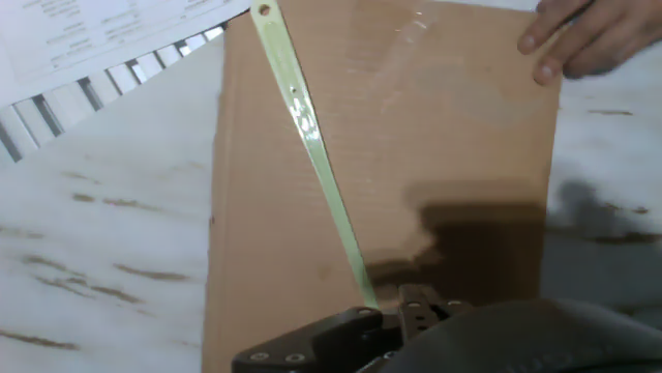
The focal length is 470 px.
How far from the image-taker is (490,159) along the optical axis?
30.8 cm

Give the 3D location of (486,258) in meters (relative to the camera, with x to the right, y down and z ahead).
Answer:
(0.099, 0.046, 0.310)

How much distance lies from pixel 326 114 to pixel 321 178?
4.2 cm

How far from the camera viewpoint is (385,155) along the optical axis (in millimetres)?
305

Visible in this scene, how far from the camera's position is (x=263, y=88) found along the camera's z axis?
0.993 ft

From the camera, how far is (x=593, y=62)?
287 millimetres

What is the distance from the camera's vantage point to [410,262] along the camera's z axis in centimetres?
30.7

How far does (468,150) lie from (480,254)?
0.226ft

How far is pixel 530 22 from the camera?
11.92 inches

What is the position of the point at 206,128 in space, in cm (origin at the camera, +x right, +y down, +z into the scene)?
(-8.8, -4.0, 31.5)

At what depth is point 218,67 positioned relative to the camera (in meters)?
0.31

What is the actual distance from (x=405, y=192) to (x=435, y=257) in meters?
0.05

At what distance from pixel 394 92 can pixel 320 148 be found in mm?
60

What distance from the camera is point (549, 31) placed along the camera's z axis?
293mm

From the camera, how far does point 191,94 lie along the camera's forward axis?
31.5 cm

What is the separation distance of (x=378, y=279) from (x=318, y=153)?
0.09 metres

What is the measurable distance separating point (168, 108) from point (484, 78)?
21.0 centimetres

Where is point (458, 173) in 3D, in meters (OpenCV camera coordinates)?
(0.079, -0.010, 0.307)
